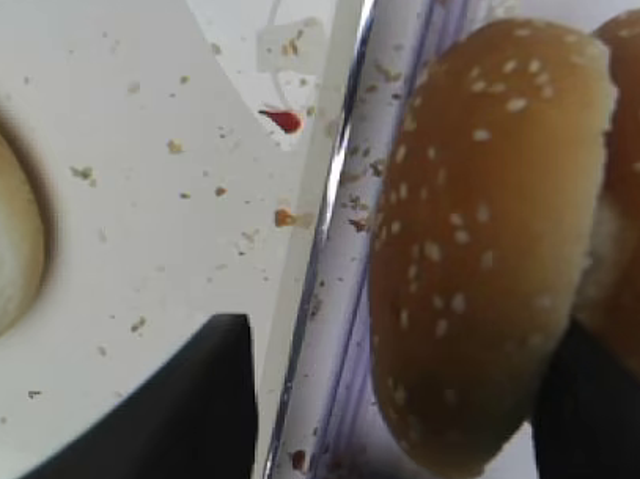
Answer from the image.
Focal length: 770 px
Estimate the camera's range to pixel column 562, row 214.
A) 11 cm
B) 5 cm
A)
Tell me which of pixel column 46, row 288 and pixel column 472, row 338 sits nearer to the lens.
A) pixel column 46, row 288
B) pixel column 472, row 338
B)
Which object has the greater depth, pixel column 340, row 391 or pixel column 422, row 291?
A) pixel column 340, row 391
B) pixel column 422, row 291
A)
